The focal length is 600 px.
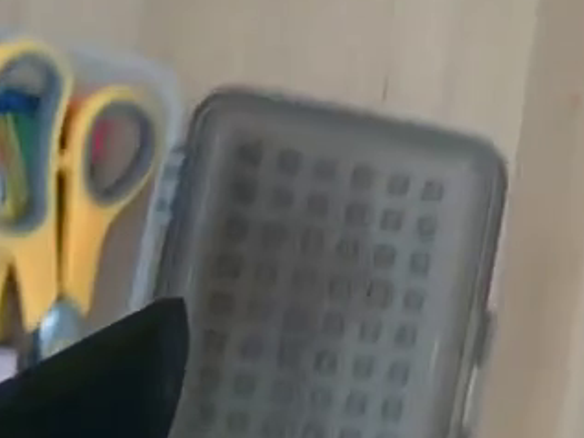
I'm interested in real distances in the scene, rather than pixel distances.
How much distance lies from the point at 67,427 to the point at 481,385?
9.27 inches

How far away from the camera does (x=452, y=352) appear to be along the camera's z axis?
0.894 ft

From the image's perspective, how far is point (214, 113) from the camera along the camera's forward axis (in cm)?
26.2

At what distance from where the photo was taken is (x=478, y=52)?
11.42 inches

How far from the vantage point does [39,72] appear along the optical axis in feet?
0.723

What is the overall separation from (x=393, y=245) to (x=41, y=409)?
21.9 cm

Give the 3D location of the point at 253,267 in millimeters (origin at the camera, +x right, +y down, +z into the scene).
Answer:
(-16, 21, 263)

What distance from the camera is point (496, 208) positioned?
10.98 inches

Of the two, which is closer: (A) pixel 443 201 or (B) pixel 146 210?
(B) pixel 146 210

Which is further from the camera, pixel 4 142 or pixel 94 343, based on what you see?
pixel 4 142

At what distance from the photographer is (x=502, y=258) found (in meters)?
0.294

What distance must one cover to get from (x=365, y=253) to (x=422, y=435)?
9.2 cm

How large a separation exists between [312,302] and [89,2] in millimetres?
160

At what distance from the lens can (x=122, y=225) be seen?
0.239 m

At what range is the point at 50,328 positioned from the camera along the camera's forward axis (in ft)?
0.725

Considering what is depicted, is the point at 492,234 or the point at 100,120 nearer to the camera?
the point at 100,120

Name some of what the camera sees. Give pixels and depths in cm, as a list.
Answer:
- grey perforated lid (317,332): 26.8 cm

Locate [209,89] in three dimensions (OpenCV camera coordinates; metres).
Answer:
(-0.036, -0.057, 0.268)
